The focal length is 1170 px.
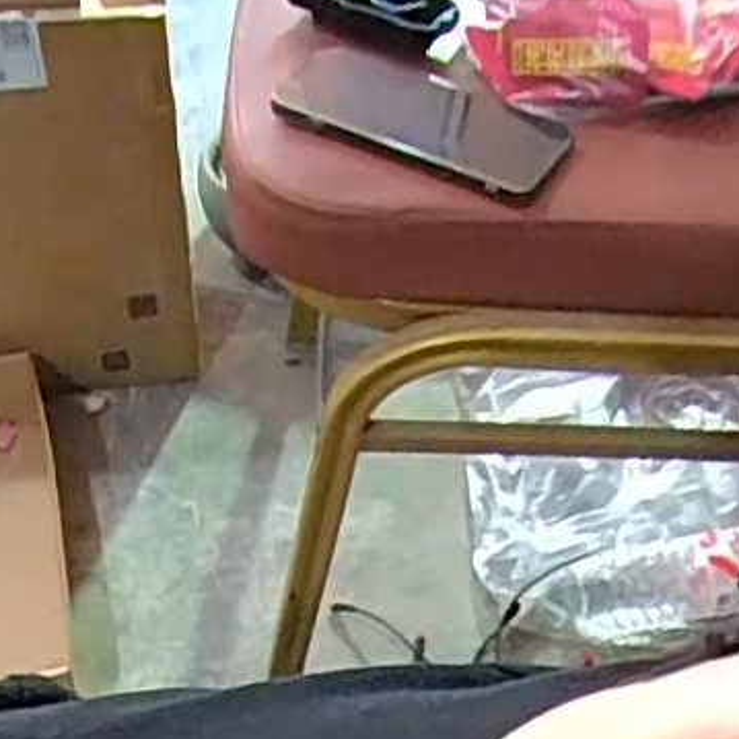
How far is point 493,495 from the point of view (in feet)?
3.74

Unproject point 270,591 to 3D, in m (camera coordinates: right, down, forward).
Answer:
(-0.090, 0.202, 1.057)

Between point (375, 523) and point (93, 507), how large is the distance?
27.7 cm

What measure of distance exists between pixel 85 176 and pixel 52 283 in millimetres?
138

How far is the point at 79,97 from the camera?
37.57 inches

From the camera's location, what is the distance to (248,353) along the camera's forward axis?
131.0cm

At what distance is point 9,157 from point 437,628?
545 millimetres

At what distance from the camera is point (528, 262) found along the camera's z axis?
2.158 ft

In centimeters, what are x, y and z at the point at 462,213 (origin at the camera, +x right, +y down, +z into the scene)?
(5.1, -8.6, 64.4)

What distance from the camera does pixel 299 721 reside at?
14.48 inches

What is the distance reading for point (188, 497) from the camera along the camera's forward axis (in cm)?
114.5

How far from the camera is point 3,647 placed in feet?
3.51

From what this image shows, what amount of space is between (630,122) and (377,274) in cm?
17.5

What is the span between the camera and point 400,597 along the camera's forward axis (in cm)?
103.8

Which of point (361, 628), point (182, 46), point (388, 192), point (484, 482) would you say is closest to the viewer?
point (388, 192)

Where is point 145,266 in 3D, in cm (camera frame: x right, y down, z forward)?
(-22.4, -10.3, 118.1)

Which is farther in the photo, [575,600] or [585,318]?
[575,600]

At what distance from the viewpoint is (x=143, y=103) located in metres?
0.98

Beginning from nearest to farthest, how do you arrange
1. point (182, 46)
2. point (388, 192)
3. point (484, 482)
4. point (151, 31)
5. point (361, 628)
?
point (388, 192) < point (151, 31) < point (361, 628) < point (484, 482) < point (182, 46)

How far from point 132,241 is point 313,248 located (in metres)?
0.53

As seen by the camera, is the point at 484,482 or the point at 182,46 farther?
the point at 182,46

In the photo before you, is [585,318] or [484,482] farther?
[484,482]

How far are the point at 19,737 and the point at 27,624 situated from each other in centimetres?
78.0
